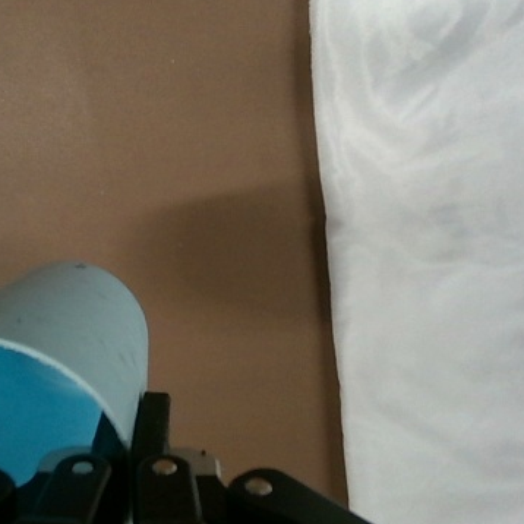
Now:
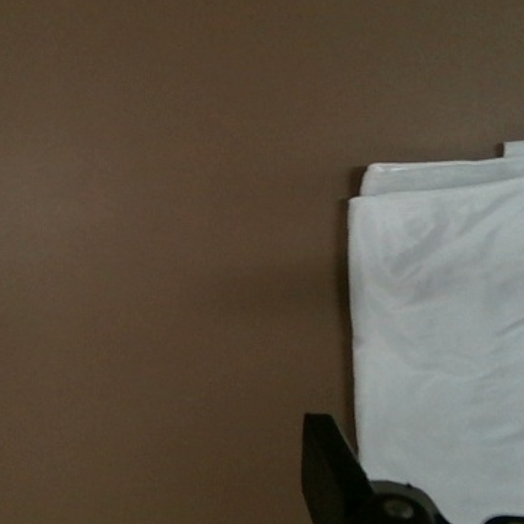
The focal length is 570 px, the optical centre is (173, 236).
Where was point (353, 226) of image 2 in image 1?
[318, 27]
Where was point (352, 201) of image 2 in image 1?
out of view
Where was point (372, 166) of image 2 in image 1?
out of view
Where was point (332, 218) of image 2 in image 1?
[289, 16]
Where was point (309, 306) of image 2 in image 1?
[254, 173]
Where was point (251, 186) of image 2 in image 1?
out of view
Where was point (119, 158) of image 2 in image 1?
out of view
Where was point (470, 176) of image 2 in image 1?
out of view
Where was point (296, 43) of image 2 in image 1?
out of view
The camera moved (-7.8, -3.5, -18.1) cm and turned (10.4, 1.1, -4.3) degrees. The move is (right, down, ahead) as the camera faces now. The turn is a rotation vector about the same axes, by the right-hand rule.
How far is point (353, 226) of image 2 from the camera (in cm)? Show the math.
Match in image 1: (318, 27)
Lens distortion: small
Without the rotation = (318, 27) rotated by (-10.4, -1.1, 4.3) degrees = (311, 149)
Disparity in y = 149 - 226 = -77 px
Pixels from centre = 149 - 236 = -87 px
Depth = (focal length * move down - pixels from centre * move ahead) / disparity = (570 * (-3.5) - (-87) * (-18.1)) / (-77) = (-1995 - 1574.7) / (-77) = -3569.7 / (-77) = 46.4 cm
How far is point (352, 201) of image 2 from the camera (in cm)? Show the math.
Match in image 1: out of view, so can't triangulate
Depth by eye ~ 45.8 cm
